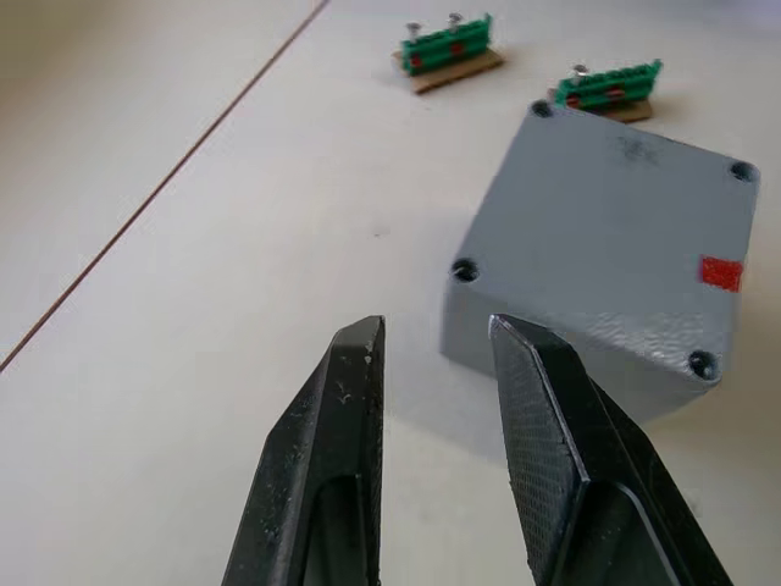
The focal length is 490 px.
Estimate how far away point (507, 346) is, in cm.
9.1
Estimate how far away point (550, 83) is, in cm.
24.3
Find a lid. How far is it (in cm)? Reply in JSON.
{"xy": [615, 195], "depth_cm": 14.3}
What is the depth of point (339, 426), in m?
0.06
